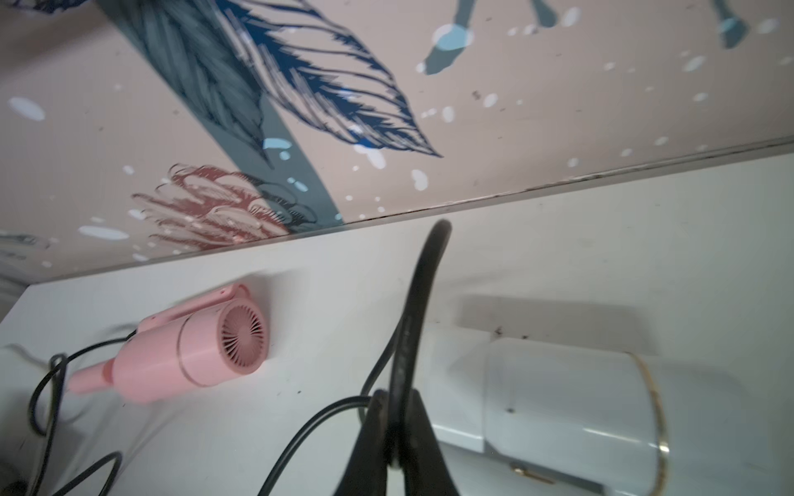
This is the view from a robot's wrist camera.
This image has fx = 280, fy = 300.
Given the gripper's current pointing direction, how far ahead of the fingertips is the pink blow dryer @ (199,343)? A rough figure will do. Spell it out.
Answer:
eleven centimetres
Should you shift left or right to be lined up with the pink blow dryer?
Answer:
left
